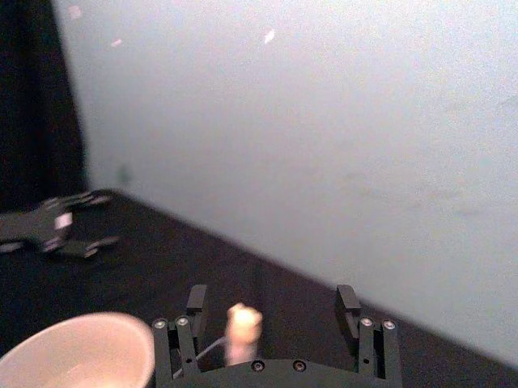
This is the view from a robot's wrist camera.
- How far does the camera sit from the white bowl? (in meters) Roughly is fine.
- 0.32 m
